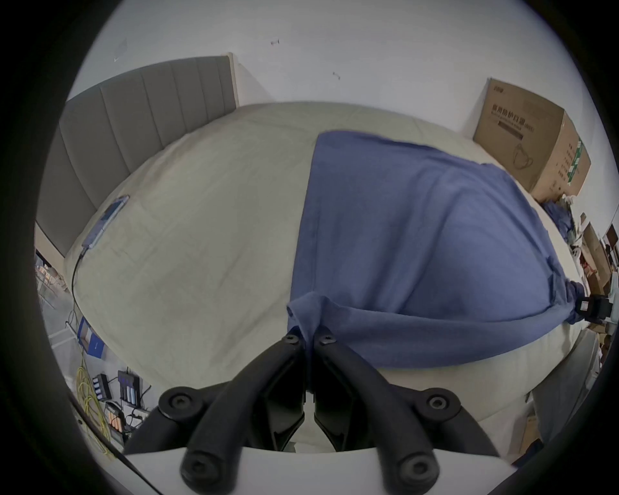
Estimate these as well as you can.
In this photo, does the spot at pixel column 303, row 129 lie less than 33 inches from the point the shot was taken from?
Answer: yes
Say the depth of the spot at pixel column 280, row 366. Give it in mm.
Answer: 67 millimeters
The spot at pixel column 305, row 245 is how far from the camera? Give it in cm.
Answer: 17.4 centimeters
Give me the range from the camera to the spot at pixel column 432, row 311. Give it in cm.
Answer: 12.9 centimeters
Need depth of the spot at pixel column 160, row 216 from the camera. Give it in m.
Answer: 0.211 meters
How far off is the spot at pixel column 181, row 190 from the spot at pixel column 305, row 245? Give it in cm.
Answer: 24.5 centimeters
